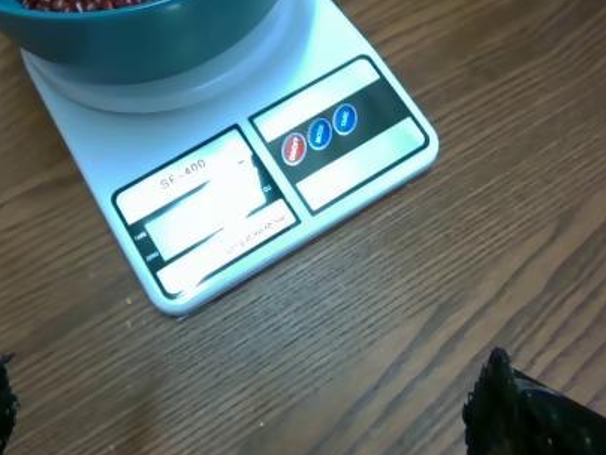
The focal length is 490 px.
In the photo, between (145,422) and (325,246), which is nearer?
(145,422)

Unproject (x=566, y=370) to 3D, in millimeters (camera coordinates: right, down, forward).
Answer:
(110, 60, 218)

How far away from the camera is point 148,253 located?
0.208m

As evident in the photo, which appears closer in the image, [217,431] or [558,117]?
[217,431]

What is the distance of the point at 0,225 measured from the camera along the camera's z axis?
0.741 ft

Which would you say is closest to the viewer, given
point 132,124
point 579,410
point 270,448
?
point 579,410

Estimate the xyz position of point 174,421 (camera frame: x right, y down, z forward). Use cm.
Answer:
(-5.5, 8.2, 20.2)

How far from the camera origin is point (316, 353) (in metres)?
0.214

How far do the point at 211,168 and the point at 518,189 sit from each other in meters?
0.147

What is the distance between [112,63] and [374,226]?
0.444 ft

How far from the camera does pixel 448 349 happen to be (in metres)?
0.218

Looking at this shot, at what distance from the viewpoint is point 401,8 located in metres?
0.278

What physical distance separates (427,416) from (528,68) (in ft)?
0.608

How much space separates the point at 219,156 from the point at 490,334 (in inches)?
5.63

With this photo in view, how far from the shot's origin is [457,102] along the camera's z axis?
25.9cm

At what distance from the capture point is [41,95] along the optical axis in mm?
228

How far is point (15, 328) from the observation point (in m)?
0.210

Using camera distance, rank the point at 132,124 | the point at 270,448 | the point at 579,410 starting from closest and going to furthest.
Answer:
1. the point at 579,410
2. the point at 270,448
3. the point at 132,124

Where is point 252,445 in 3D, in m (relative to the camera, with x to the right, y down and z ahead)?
(-0.021, 0.090, 0.201)

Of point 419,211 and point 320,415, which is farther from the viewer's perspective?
point 419,211

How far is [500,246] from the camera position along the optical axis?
23.4 cm

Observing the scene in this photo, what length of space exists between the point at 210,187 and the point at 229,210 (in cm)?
1.4

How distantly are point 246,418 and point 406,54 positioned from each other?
0.201 meters
